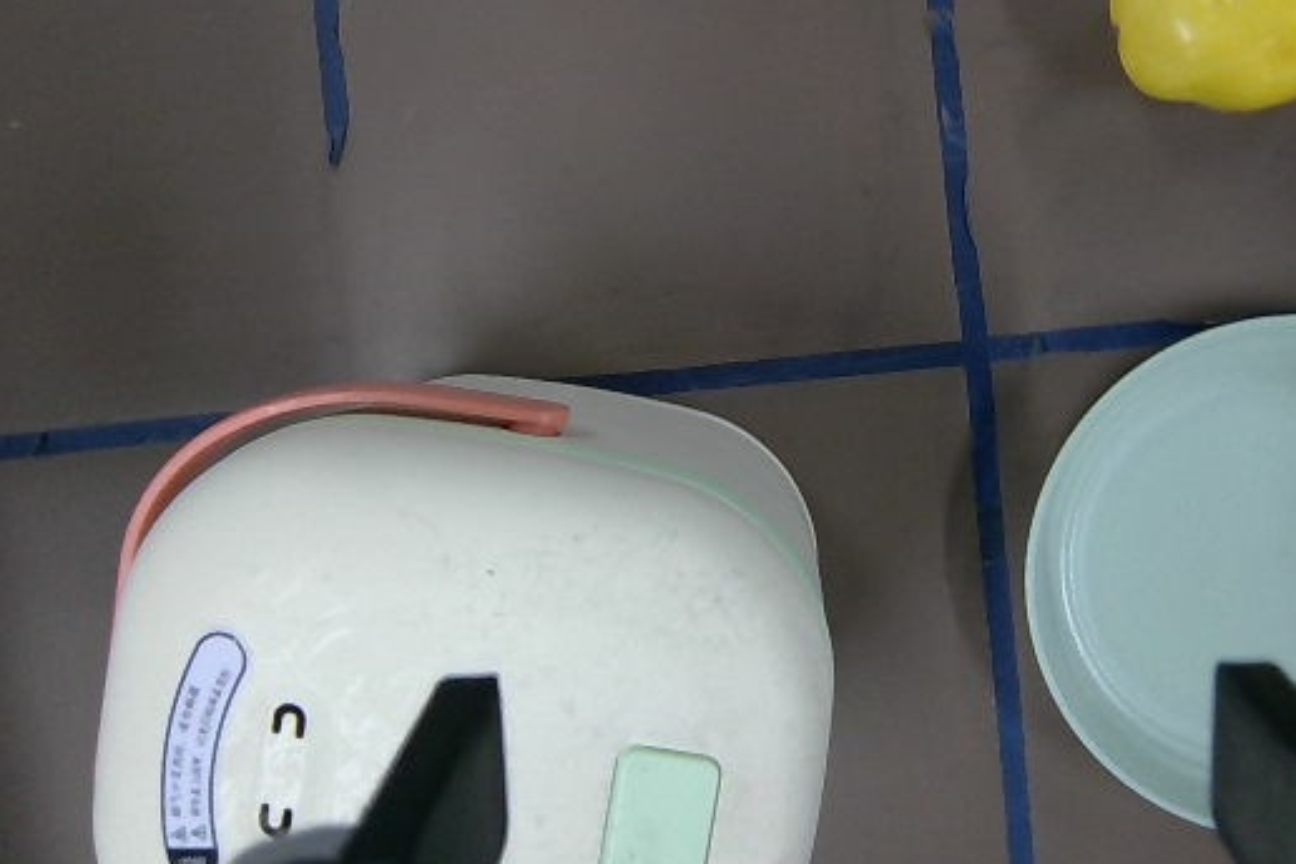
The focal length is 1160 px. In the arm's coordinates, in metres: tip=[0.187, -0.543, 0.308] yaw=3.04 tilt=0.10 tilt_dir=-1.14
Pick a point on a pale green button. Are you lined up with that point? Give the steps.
Pale green button: at (666, 792)
Where the gripper would land: (836, 409)
Error right in the picture ≈ -0.044 m
Error up in the picture ≈ -0.070 m
Picture right, in the arm's axes = (cos(yaw), sin(yaw)) = (cos(3.04), sin(3.04)) = (-0.995, 0.101)
Picture up, in the arm's axes = (-sin(yaw), cos(yaw)) = (-0.101, -0.995)
Move = error right · picture right + error up · picture up = -0.044 · (-0.995, 0.101) + (-0.070) · (-0.101, -0.995) = (0.051, 0.065) m
New position = tip + move = (0.187, -0.543) + (0.051, 0.065) = (0.238, -0.478) m
Length of the move = √(0.051² + 0.065²) = 0.083 m
Lined up (within 0.02 m)? 0.083 ≥ 0.02, so no
